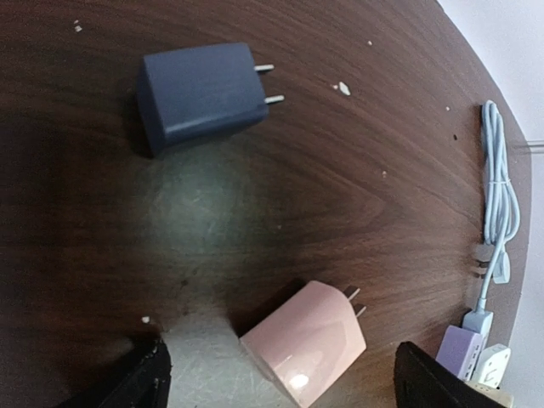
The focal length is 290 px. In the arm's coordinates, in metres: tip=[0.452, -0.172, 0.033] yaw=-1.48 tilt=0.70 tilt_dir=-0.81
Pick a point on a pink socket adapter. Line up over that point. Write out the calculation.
Pink socket adapter: at (308, 342)
Going straight down, the gripper lands at: (280, 358)
Offset right in the image ~ 0.012 m
Offset up in the image ~ 0.004 m
Image right, in the arm's axes = (cos(yaw), sin(yaw)) = (cos(-1.48), sin(-1.48)) = (0.091, -0.996)
Image up, in the arm's axes = (-sin(yaw), cos(yaw)) = (0.996, 0.091)
Move = offset right * image right + offset up * image up = 0.012 * (0.091, -0.996) + 0.004 * (0.996, 0.091) = (0.005, -0.012) m
New position = tip + move = (0.452, -0.172) + (0.005, -0.012) = (0.457, -0.184) m
Distance to move = sqrt(0.005**2 + (-0.012)**2) = 0.013 m
Lined up already (within 0.02 m)? 0.013 < 0.02, so yes
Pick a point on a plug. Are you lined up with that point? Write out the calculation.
Plug: at (201, 91)
Going straight down, the gripper lands at: (280, 358)
Offset right in the image ~ -0.030 m
Offset up in the image ~ 0.086 m
Image right, in the arm's axes = (cos(yaw), sin(yaw)) = (cos(-1.48), sin(-1.48)) = (0.091, -0.996)
Image up, in the arm's axes = (-sin(yaw), cos(yaw)) = (0.996, 0.091)
Move = offset right * image right + offset up * image up = -0.030 * (0.091, -0.996) + 0.086 * (0.996, 0.091) = (0.083, 0.038) m
New position = tip + move = (0.452, -0.172) + (0.083, 0.038) = (0.535, -0.134) m
Distance to move = sqrt(0.083**2 + 0.038**2) = 0.091 m
Lined up (within 0.02 m)? 0.091 >= 0.02, so no
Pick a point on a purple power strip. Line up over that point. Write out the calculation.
Purple power strip: at (460, 350)
Going straight down, the gripper lands at: (280, 358)
Offset right in the image ~ 0.209 m
Offset up in the image ~ -0.081 m, after correcting for the viewing angle (in raw pixels, the point is above the landing spot)
Image right, in the arm's axes = (cos(yaw), sin(yaw)) = (cos(-1.48), sin(-1.48)) = (0.091, -0.996)
Image up, in the arm's axes = (-sin(yaw), cos(yaw)) = (0.996, 0.091)
Move = offset right * image right + offset up * image up = 0.209 * (0.091, -0.996) + (-0.081) * (0.996, 0.091) = (-0.062, -0.216) m
New position = tip + move = (0.452, -0.172) + (-0.062, -0.216) = (0.390, -0.388) m
Distance to move = sqrt((-0.062)**2 + (-0.216)**2) = 0.225 m
Lined up already (within 0.02 m)? 0.225 >= 0.02, so no
